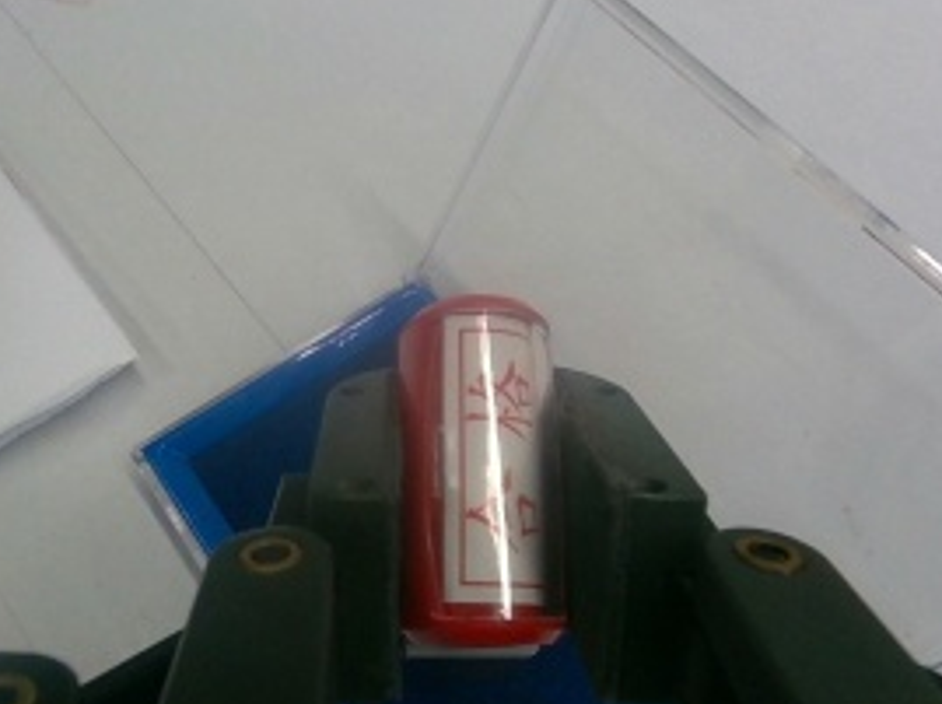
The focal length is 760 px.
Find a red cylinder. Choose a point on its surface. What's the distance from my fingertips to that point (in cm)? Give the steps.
Where the fingertips would meet: pixel (465, 436), depth: about 11.2 cm
Red cylinder: pixel (481, 586), depth: about 8.7 cm
Forward = object depth - fingertip depth = 8.7 - 11.2 = -2.5 cm
Right of the fingertips: about 0.0 cm
Down from the fingertips: about 1.6 cm
Total distance = sqrt(forward^2 + right^2 + down^2) = sqrt((-2.5)^2 + 0.0^2 + 1.6^2) = 3.0 cm
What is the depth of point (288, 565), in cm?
6.9
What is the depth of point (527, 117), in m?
0.25
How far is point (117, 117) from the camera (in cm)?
24.5
